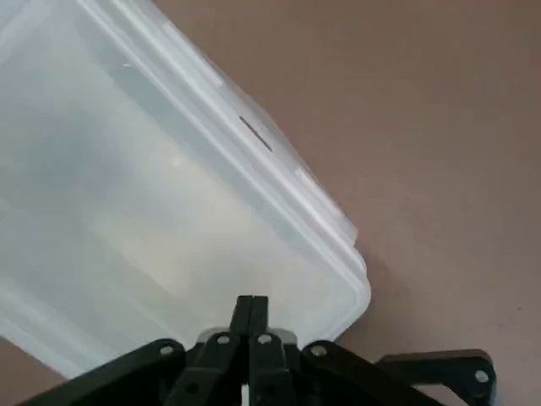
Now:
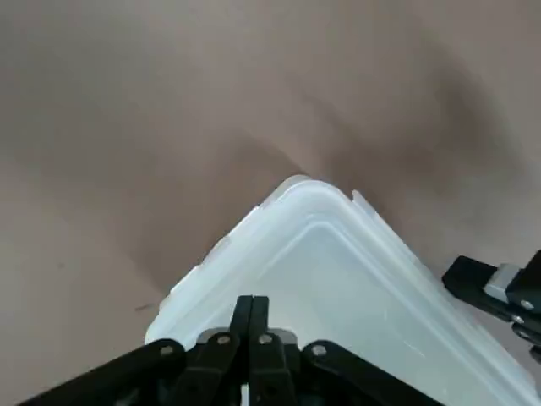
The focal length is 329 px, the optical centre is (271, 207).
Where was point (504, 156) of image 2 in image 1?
[357, 48]
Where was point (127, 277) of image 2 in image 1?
out of view
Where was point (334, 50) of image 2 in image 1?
out of view
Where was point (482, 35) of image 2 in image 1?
out of view
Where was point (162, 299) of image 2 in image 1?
out of view
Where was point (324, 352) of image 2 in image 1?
on the gripper
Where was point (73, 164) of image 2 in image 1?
out of view
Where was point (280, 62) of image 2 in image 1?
out of view
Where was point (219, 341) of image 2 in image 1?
on the gripper
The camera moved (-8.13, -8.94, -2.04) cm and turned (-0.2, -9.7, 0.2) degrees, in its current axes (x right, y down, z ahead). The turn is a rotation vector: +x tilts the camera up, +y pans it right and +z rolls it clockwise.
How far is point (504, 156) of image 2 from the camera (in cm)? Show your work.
In image 1: (357, 48)
Lens distortion: small
Without the rotation = (357, 48) rotated by (0.2, 9.7, -0.2) degrees = (419, 36)
Parallax in y = 36 - 156 = -120 px
Pixels from centre = 36 - 207 = -171 px
Depth = (focal length * move down - pixels from centre * move ahead) / parallax = (329 * (-8.94) - (-171) * (-2.04)) / (-120) = (-2941.26 - 348.84) / (-120) = -3290.1 / (-120) = 27.4 cm
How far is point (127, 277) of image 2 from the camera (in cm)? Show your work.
In image 1: out of view, so can't triangulate
Estimated depth ~ 30.3 cm
